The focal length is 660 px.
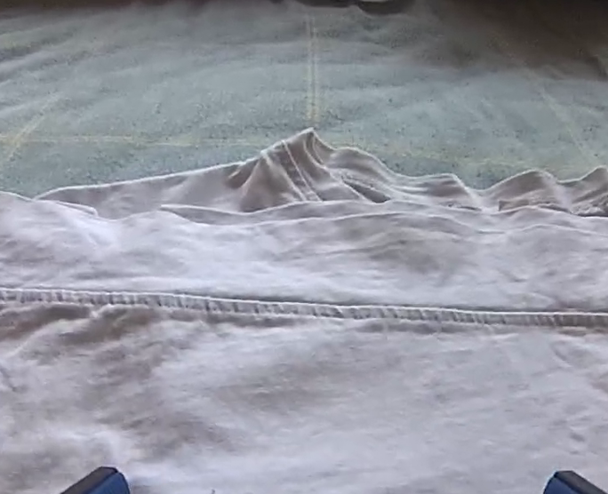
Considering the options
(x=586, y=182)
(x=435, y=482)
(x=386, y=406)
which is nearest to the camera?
(x=435, y=482)

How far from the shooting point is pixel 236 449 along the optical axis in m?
0.179

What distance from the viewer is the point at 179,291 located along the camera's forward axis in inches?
9.00

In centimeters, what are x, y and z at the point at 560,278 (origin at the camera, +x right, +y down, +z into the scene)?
(10.2, 1.1, 25.2)

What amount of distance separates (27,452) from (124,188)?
0.469 feet

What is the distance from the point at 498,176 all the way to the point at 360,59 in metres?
0.167

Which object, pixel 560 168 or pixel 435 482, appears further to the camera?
pixel 560 168

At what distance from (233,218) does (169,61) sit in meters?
0.197

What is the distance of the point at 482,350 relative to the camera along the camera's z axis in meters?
0.221

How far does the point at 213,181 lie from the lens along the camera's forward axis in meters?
0.300

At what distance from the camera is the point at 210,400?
193mm

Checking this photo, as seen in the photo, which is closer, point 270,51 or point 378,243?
point 378,243

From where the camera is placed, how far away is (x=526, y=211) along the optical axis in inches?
11.36

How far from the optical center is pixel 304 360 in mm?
210

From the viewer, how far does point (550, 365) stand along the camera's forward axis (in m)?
0.218

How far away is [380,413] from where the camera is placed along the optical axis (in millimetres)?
196

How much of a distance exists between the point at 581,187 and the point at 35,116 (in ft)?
0.991

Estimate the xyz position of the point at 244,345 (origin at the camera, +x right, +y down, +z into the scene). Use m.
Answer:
(-0.019, 0.031, 0.213)

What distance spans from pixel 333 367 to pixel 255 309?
0.118 ft

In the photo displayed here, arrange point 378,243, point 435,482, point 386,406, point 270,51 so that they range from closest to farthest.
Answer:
point 435,482, point 386,406, point 378,243, point 270,51

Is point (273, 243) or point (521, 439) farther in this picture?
point (273, 243)

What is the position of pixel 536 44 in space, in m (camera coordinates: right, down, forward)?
(0.188, -0.171, 0.508)

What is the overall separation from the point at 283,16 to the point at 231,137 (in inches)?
8.41
